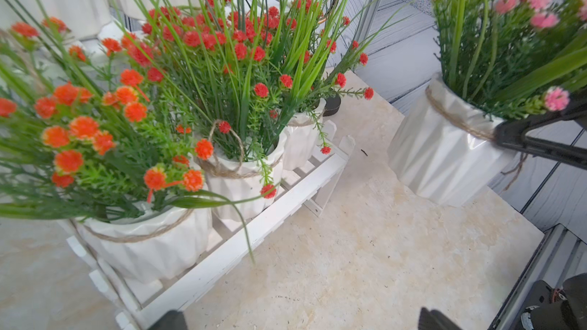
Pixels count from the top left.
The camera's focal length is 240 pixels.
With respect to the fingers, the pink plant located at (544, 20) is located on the right.
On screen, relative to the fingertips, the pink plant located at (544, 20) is higher.
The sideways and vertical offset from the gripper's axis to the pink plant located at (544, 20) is 15.6 cm to the right and 10.2 cm up.
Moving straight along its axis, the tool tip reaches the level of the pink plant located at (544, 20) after 11.5 cm.
